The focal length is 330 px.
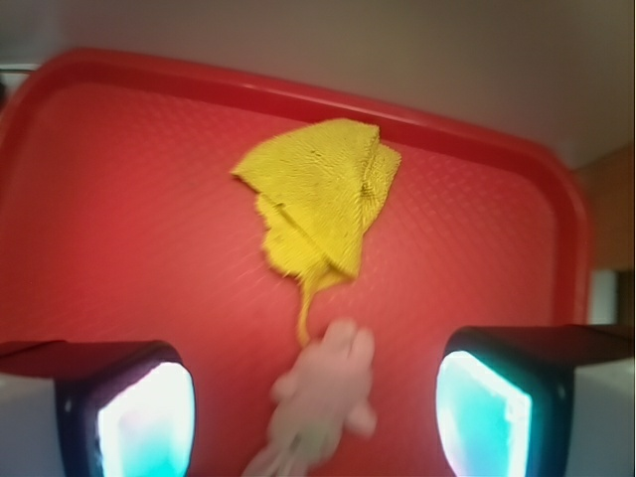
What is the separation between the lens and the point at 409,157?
0.211 meters

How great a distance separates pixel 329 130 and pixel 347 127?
0.44 inches

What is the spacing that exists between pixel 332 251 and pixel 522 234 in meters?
0.129

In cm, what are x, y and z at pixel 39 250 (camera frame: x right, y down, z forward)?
(-16.0, 0.5, 18.9)

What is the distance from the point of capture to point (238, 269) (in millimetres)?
195

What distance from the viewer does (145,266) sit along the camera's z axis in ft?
0.631

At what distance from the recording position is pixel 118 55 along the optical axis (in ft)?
0.662

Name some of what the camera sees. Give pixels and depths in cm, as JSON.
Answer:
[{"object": "blurred toy", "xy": [324, 402], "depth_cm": 16.7}, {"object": "yellow cloth", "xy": [324, 194], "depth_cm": 19.3}]

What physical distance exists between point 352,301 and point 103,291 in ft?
0.481

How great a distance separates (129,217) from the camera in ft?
0.644

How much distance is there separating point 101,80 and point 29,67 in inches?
2.54

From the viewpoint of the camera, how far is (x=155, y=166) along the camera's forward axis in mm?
203

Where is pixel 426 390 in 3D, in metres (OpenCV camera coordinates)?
(0.073, 0.086, 0.188)

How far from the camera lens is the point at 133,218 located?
19.7cm

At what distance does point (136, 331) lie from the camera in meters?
0.186
